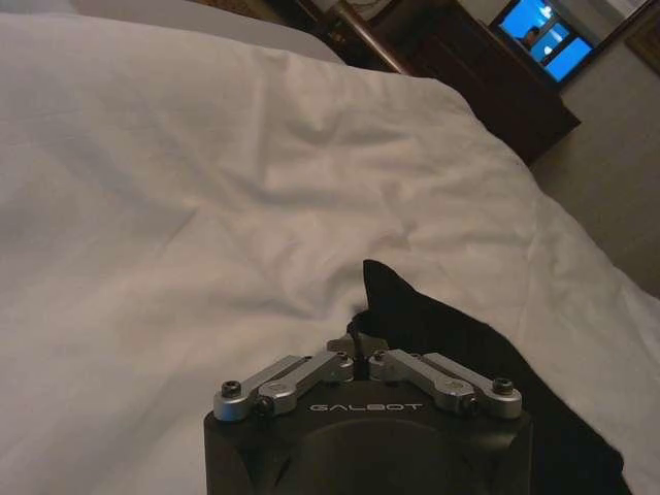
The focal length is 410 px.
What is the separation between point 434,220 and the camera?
536mm

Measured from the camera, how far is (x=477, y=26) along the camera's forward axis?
2.560 m

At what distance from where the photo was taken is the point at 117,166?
231mm

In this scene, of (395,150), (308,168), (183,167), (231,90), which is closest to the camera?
(183,167)

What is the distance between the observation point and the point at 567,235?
106.6 cm

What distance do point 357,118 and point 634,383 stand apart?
1.878 ft

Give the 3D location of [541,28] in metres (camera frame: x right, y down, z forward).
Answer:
(1.434, -1.559, 2.789)

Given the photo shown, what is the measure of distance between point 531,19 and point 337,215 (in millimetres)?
3193

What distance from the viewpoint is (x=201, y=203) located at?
0.273m

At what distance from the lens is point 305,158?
0.419 meters

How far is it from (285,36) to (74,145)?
3.893 feet

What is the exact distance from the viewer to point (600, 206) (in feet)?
9.943

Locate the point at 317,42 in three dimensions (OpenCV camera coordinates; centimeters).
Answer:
(-5.9, -74.9, 143.4)

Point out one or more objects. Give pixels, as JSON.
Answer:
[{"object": "black fabric", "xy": [444, 330]}]

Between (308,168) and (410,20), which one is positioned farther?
(410,20)

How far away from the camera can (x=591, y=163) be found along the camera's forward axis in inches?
116.63

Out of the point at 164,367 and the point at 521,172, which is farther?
the point at 521,172

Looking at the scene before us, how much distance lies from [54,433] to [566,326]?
0.620 metres
